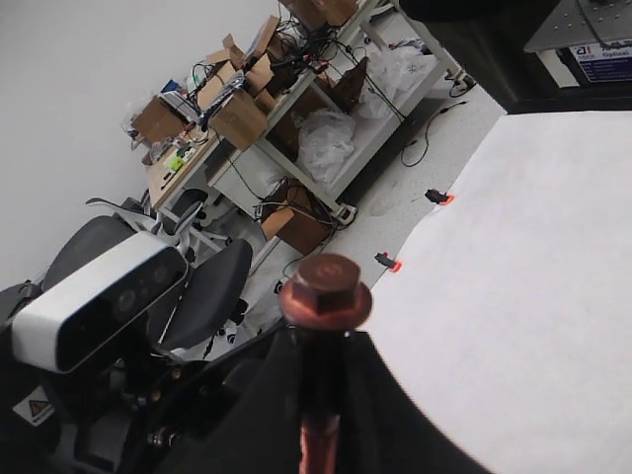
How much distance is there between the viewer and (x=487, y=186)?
2.284 feet

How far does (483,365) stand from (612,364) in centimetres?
12.6

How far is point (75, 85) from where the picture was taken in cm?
344.1

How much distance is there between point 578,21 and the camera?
0.71 metres

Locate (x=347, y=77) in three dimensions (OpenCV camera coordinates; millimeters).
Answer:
(171, -862, 3021)

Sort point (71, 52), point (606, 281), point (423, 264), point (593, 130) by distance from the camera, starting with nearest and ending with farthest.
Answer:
1. point (606, 281)
2. point (593, 130)
3. point (423, 264)
4. point (71, 52)

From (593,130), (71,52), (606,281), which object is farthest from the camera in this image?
(71,52)

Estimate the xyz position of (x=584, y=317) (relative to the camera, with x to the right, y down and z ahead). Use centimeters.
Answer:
(25.3, 9.7, 46.8)

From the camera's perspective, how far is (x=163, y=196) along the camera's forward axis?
2.80 m

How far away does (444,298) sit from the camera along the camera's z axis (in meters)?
0.62

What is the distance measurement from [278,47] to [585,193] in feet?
7.59

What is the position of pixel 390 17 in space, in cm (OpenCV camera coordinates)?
(55.7, -156.1, 382.7)

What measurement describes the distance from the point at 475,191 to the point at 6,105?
3.60 metres

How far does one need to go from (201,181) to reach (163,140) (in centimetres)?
47.0

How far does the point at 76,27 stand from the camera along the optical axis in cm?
334.6

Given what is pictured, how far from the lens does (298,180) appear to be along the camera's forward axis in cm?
280.0

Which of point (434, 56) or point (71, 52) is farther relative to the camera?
point (71, 52)

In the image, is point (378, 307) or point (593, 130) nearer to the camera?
point (593, 130)

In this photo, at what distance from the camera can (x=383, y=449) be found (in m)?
0.07

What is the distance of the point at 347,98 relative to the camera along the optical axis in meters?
3.10

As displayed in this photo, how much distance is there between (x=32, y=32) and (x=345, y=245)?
2588 mm

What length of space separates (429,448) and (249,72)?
2597 millimetres

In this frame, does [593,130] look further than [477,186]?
No
